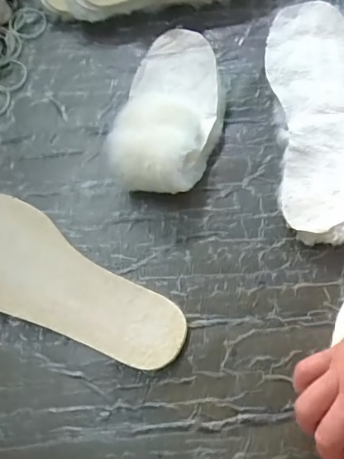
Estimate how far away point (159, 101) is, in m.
0.424
